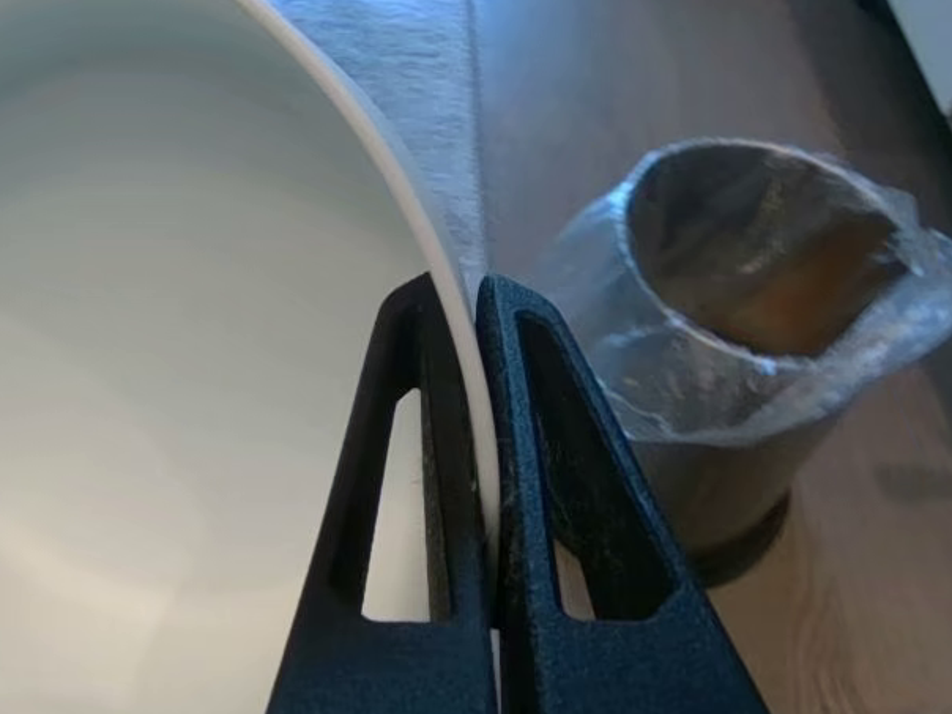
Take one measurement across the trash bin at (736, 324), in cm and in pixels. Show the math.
Physical size ~ 20.6 cm
Edges: (596, 200), (837, 414)
Size in the image = sqrt((837 - 596)**2 + (414 - 200)**2) = 322 px
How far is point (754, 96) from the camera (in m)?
1.23
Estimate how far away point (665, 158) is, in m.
0.74
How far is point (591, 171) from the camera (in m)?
1.15
